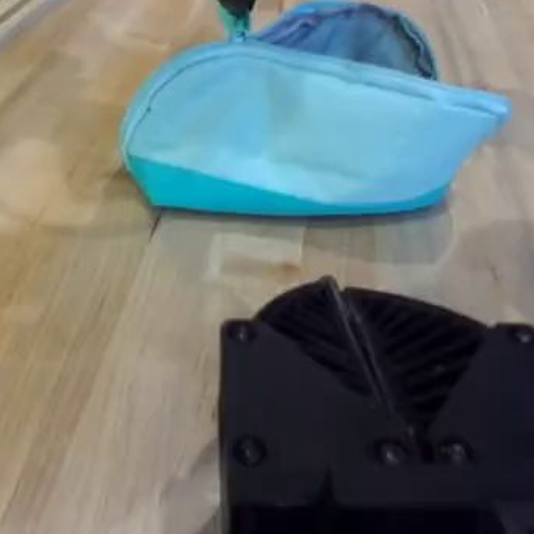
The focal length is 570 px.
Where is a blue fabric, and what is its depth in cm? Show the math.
Position in the image: (299, 121)
Edges: (130, 108), (509, 108)
Apparent size = 509 - 130 = 379 px
Real size ≈ 21.8 cm
Depth = focal length × real size / apparent size = 570 × 21.8 / 379 = 32.8 cm
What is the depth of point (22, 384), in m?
0.26
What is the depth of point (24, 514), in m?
0.22
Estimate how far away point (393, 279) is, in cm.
34.8
